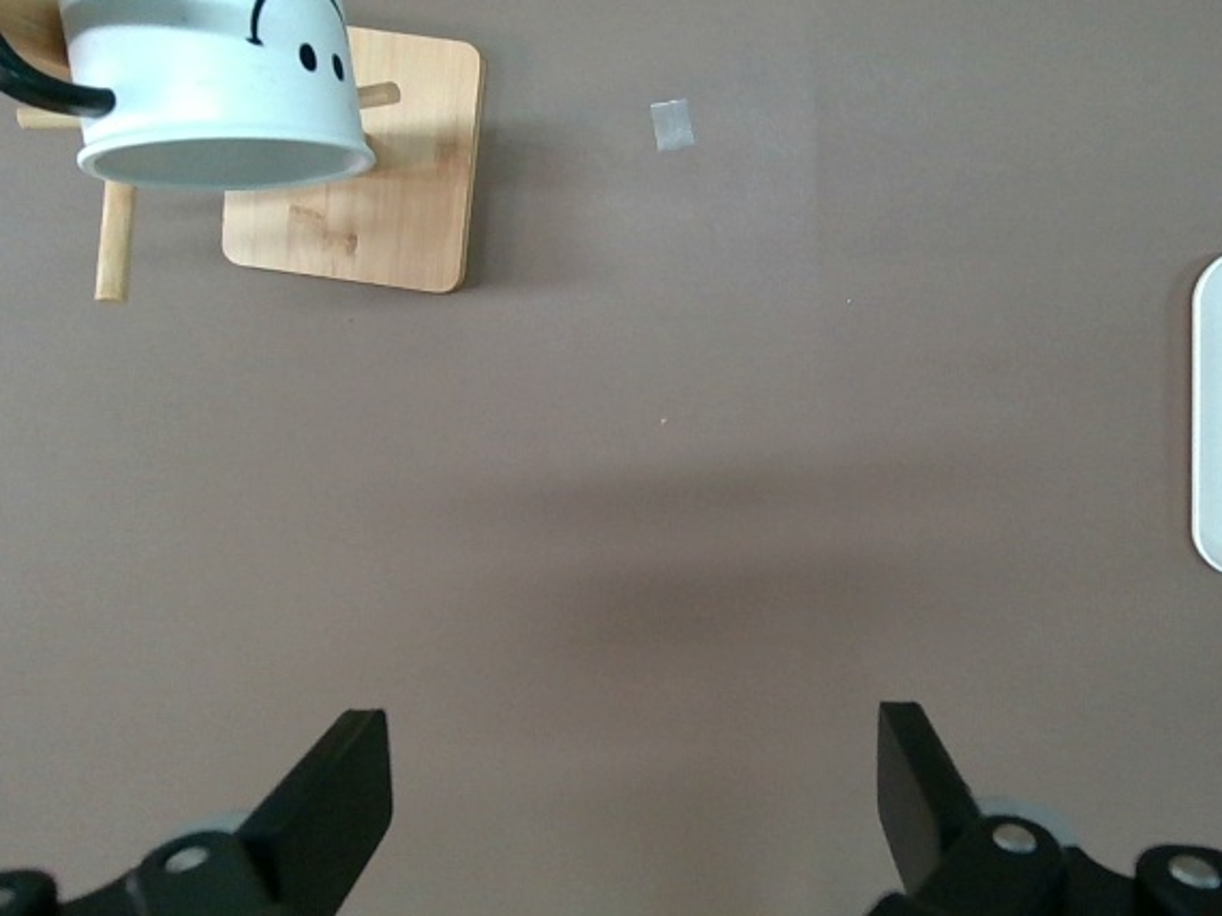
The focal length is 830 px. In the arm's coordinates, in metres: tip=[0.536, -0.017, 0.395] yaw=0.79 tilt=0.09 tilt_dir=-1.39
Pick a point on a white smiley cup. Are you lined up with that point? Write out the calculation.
White smiley cup: at (206, 37)
Where the gripper would land: (706, 409)
Error right in the picture ≈ -0.146 m
Error up in the picture ≈ 0.168 m
Picture right, in the arm's axes = (cos(yaw), sin(yaw)) = (cos(0.79), sin(0.79)) = (0.704, 0.710)
Picture up, in the arm's axes = (-sin(yaw), cos(yaw)) = (-0.710, 0.704)
Move = error right × picture right + error up × picture up = -0.146 × (0.704, 0.710) + 0.168 × (-0.710, 0.704) = (-0.222, 0.015) m
New position = tip + move = (0.536, -0.017) + (-0.222, 0.015) = (0.314, -0.002) m
Distance to move = √((-0.222)² + 0.015²) = 0.223 m
Lined up (within 0.02 m)? 0.223 ≥ 0.02, so no
